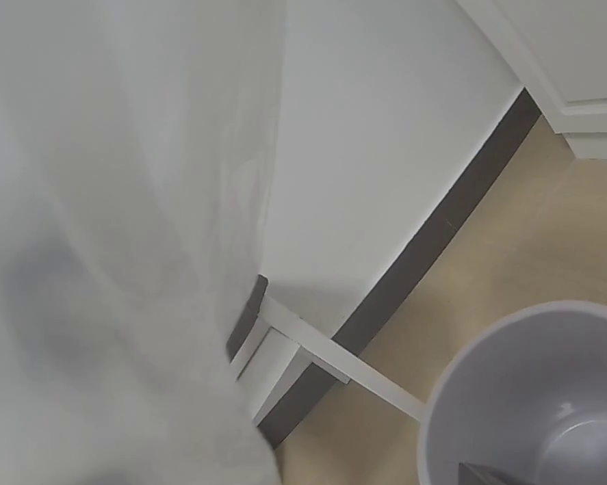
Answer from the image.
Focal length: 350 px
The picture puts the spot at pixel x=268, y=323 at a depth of 373 millimetres.
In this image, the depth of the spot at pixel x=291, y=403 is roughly 839 millimetres.
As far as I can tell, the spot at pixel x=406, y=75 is 777 millimetres from the camera.
